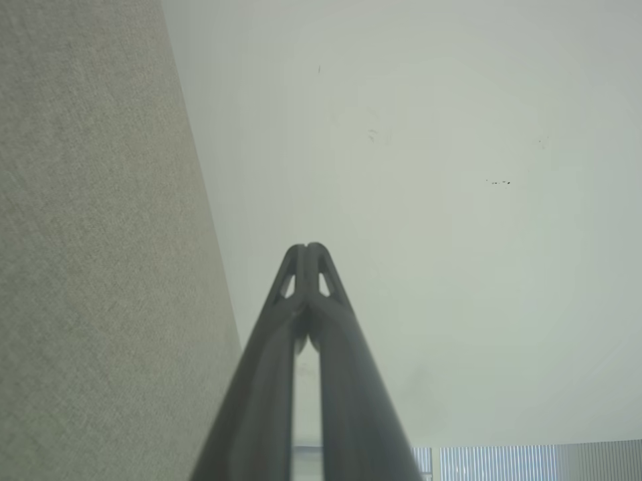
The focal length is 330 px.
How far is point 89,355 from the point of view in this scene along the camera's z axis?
0.195m

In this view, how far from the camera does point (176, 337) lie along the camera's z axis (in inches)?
12.01

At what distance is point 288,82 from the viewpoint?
0.489 metres

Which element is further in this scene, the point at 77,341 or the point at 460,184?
the point at 460,184

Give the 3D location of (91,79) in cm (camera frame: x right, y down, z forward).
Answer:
(-13.9, -9.8, 19.1)

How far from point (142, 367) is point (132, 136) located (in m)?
0.174

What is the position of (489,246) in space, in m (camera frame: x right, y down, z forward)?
(0.304, 0.012, 0.587)

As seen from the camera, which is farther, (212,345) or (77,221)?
(212,345)

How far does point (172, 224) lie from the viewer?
296 millimetres

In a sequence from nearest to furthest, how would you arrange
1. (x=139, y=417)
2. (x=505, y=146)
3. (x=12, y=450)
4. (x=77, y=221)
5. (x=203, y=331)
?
(x=12, y=450) < (x=77, y=221) < (x=139, y=417) < (x=203, y=331) < (x=505, y=146)

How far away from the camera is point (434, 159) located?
19.86 inches

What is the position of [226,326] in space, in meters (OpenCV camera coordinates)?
(-0.132, 0.120, 0.459)

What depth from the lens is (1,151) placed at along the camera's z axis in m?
0.137

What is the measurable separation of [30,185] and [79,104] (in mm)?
60

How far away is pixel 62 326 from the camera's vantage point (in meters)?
0.174

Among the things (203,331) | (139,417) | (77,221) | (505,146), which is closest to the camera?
(77,221)

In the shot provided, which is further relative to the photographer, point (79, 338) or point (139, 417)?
point (139, 417)

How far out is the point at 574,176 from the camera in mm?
524

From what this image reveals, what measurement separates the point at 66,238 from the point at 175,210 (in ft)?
0.433

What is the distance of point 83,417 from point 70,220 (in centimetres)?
11.7

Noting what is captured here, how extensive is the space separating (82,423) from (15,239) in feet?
0.388

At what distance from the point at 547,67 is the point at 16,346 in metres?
0.615

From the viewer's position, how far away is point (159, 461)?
275 millimetres
